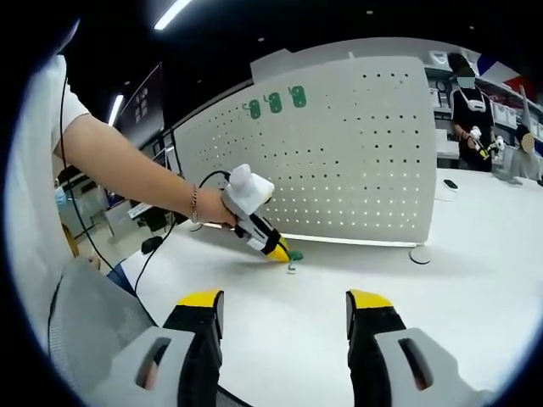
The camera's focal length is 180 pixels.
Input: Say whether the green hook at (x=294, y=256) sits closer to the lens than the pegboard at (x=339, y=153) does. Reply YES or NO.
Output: NO
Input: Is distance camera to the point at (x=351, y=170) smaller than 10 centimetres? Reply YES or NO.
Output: NO
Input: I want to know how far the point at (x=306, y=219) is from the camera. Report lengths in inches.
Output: 15.9
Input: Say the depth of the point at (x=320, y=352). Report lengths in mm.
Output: 169
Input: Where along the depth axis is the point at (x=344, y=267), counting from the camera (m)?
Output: 0.310
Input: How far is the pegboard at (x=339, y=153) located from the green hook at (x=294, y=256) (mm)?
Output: 224
